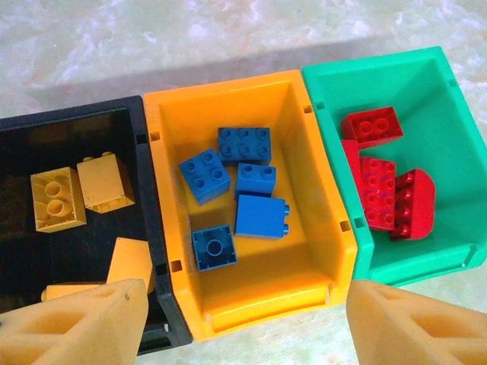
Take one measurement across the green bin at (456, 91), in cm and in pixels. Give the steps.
Actual size ~ 18.3 cm
Opposite edges: (380, 56), (436, 276)
Size in the image = sqrt((436 - 380)**2 + (276 - 56)**2) = 227 px
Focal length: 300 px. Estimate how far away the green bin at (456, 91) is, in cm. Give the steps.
Distance from the camera = focal length * actual size / size in the image = 300 * 18.3 / 227 = 24.2 cm
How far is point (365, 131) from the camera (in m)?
0.28
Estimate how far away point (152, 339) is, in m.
0.22
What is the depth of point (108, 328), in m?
0.07
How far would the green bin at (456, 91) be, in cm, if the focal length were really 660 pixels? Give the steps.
Distance from the camera = focal length * actual size / size in the image = 660 * 18.3 / 227 = 53.2 cm
